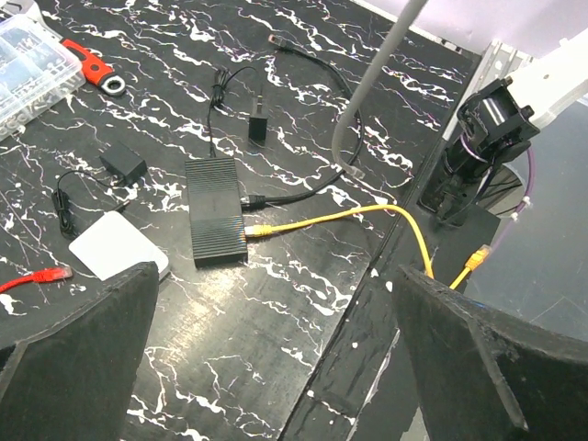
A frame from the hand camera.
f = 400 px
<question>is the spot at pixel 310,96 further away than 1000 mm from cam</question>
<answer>no</answer>
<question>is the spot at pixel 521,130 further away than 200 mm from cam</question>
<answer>yes</answer>
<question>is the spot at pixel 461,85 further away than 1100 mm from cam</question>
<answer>no</answer>
